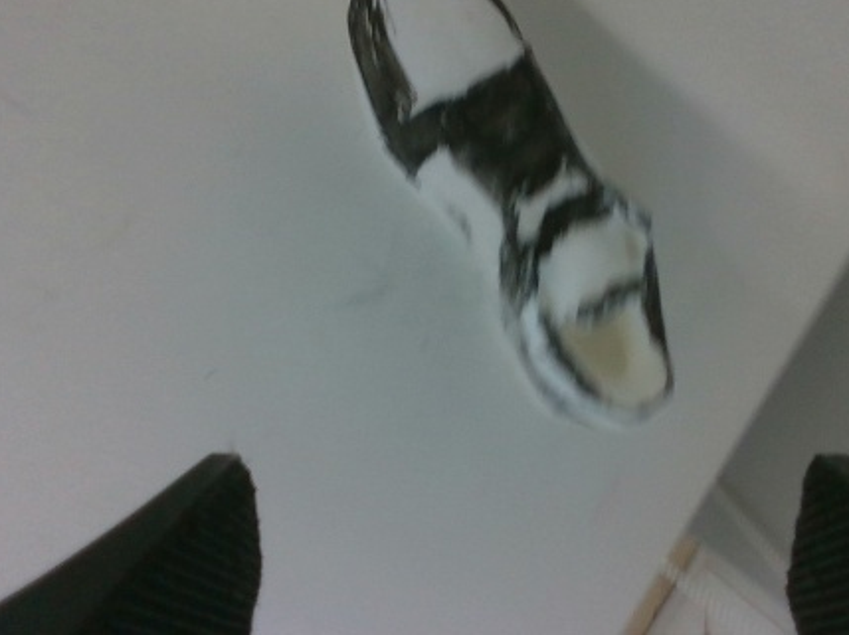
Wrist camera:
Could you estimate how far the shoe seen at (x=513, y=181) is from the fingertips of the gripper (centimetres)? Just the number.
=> 14.1
